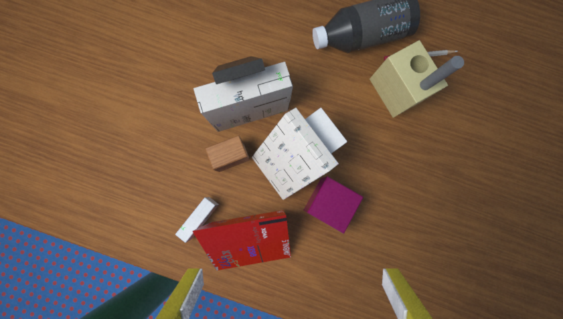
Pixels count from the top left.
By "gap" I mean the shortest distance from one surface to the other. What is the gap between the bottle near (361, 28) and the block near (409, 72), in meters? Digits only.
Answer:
0.028
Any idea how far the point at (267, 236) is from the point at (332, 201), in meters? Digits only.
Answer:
0.097
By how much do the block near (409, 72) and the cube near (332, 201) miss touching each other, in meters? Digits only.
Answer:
0.140
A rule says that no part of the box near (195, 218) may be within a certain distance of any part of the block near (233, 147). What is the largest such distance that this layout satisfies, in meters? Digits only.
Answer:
0.040
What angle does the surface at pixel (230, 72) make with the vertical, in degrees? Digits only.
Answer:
62
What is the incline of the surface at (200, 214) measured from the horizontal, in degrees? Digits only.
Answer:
0
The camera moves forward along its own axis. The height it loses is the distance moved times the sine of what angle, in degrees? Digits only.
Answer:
83
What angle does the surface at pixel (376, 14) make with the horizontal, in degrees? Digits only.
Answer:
5
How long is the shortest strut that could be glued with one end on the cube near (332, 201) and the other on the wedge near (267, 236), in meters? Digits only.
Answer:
0.029
